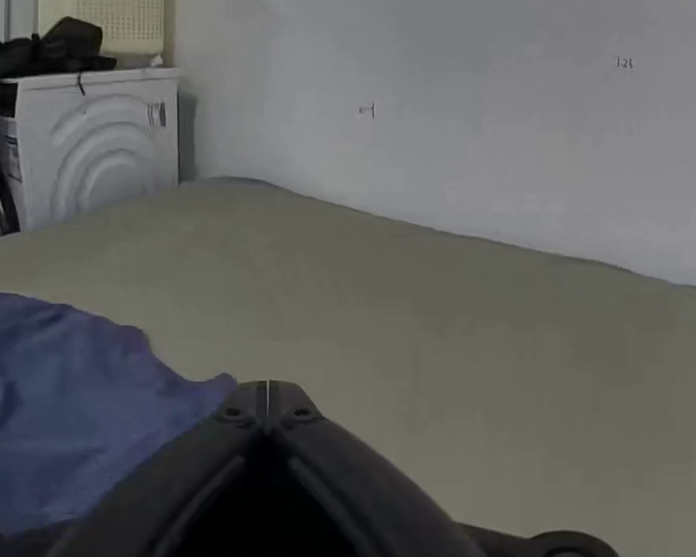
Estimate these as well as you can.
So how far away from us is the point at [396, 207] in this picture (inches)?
about 46.3 in
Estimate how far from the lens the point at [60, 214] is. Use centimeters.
about 93.6 cm
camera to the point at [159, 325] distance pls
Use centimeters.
about 56.8 cm
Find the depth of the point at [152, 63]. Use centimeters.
about 119.1 cm
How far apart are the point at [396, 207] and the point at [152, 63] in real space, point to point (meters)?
about 0.899 m
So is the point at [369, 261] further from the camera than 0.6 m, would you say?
yep
